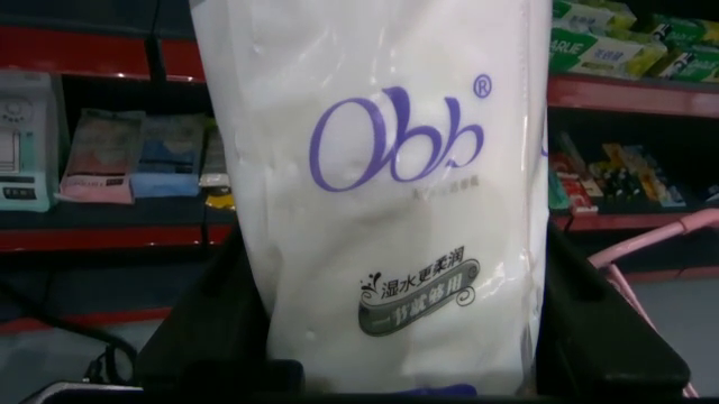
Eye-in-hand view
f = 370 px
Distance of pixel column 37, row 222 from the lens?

64.3cm

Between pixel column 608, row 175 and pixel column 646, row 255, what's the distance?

45.1cm

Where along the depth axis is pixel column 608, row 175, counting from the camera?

110.2cm

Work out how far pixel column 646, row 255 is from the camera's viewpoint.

131.9cm

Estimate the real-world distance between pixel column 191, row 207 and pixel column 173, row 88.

25.2cm

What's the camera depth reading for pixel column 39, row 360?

94.5cm

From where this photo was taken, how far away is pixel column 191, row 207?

71.1cm

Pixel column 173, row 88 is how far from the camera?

75.7cm

